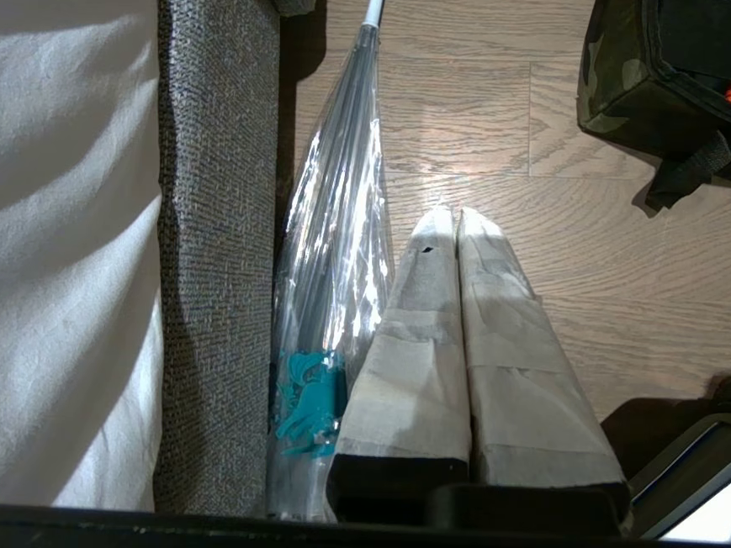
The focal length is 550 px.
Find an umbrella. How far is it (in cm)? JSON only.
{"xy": [331, 276], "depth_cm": 55.6}
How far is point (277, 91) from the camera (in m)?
0.499
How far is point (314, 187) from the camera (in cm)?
59.7
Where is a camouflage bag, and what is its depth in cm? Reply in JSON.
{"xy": [654, 109], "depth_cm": 50.5}
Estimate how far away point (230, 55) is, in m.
0.371
